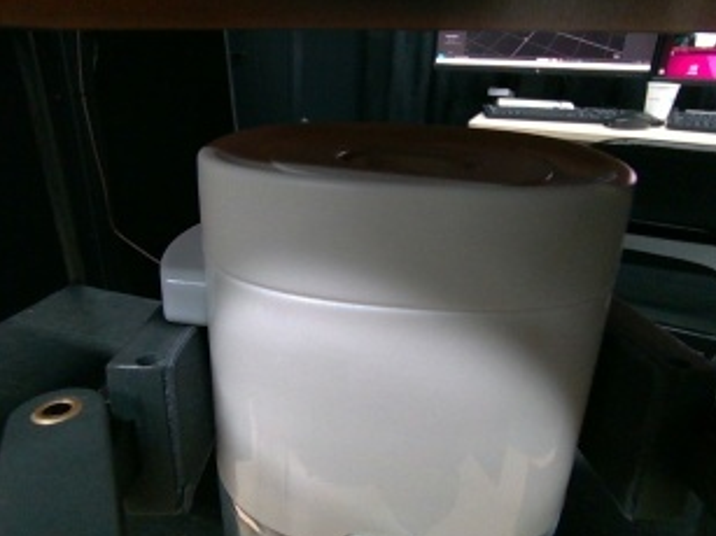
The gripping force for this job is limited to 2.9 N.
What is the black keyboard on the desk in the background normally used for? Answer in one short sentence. It is used for typing on a computer.
If you measured from the camera, would point (430,374) or point (686,278) be closer? Reply in plain English. In this photo, of point (430,374) and point (686,278), the one closer to the camera is point (430,374).
Report the depth value at point (374,450). Give it in cm. Reply in plain English. Along the camera's viewing axis, point (374,450) is 6.7 cm out.
What distance is the lid at (413,238) from the camera at (cm)? Reply in plain English. In camera coordinates, the lid at (413,238) has a depth of 5.7 cm.
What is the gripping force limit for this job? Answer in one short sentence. The gripping force limit is 2.9 N.
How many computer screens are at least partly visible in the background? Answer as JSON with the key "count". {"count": 2}
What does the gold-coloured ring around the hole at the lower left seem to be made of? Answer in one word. Metal
